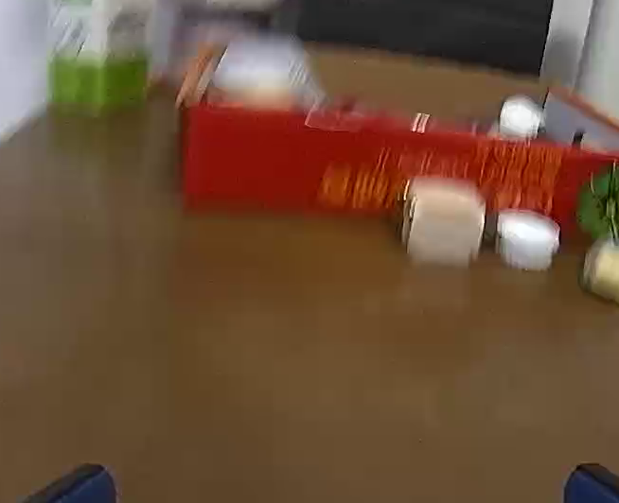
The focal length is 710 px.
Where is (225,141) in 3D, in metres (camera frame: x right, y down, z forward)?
(-0.049, -0.065, 0.411)

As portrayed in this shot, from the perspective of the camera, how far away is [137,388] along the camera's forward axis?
0.272 m

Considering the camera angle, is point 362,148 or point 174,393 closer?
point 174,393

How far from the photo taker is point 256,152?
41.6 cm

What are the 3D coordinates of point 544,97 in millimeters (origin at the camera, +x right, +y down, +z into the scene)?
(223, -150, 641)

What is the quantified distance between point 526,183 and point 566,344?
13.4cm

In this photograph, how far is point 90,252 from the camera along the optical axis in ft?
1.212

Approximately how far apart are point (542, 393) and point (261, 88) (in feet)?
1.047

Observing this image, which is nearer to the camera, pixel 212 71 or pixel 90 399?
pixel 90 399

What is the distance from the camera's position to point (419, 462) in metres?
0.249

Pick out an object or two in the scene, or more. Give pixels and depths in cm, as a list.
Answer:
- brown counter [256, 402]: 27.3 cm

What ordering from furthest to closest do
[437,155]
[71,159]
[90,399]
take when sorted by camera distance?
[71,159]
[437,155]
[90,399]

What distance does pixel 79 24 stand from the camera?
0.594m

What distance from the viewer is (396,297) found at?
0.362 m

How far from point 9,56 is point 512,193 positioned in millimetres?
658

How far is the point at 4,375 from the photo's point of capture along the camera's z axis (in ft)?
0.873

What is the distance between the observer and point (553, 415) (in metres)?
0.282

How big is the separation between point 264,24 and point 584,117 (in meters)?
0.333
